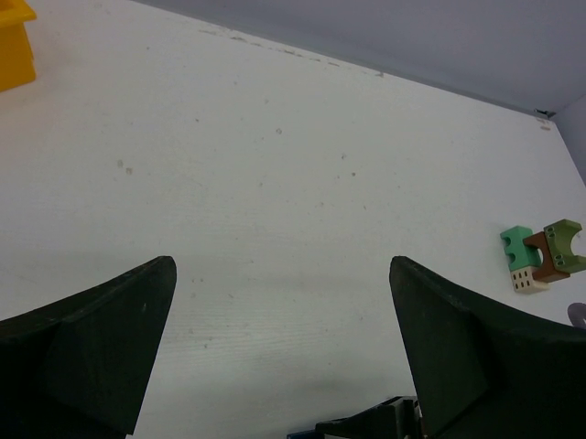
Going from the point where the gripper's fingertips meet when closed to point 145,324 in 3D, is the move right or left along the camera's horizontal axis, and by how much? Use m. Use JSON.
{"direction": "left", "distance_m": 0.044}

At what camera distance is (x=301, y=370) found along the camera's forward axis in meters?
0.33

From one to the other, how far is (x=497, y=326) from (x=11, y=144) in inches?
15.46

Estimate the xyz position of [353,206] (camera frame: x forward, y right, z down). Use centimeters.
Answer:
(43.9, 6.7, -2.0)

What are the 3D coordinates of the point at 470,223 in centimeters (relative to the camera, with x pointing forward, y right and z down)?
(51.6, 24.9, 0.2)

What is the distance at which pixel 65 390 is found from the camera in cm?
7.9

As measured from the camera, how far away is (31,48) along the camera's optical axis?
359 mm

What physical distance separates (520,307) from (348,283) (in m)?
0.28

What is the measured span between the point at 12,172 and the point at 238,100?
243mm

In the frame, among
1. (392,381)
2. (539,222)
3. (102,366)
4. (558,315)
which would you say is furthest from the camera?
(539,222)

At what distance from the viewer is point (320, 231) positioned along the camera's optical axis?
40.4cm

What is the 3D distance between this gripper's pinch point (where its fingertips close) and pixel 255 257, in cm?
21.6

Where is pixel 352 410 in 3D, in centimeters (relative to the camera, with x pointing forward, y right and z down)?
(33.6, 5.1, 17.9)

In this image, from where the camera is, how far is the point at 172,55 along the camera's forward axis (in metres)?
0.43

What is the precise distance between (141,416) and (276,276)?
0.16 m

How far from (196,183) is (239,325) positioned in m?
0.15

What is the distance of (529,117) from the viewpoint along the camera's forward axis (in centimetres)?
72.0

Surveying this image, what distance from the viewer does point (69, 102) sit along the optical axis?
13.82 inches

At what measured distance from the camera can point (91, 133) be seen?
347 millimetres

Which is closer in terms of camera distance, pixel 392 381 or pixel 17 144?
pixel 17 144

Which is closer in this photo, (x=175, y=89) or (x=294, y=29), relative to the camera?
(x=175, y=89)

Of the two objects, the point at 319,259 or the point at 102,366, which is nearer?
the point at 102,366

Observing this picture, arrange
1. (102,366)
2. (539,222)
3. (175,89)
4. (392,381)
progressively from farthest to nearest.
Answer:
(539,222)
(175,89)
(392,381)
(102,366)

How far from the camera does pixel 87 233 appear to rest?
30.8cm

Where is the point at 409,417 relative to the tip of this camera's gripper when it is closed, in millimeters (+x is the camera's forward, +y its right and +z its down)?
(73, 78, 98)

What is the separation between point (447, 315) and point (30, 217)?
334 mm

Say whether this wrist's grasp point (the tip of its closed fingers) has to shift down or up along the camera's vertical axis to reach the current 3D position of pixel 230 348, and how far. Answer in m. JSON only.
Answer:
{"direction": "down", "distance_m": 0.088}
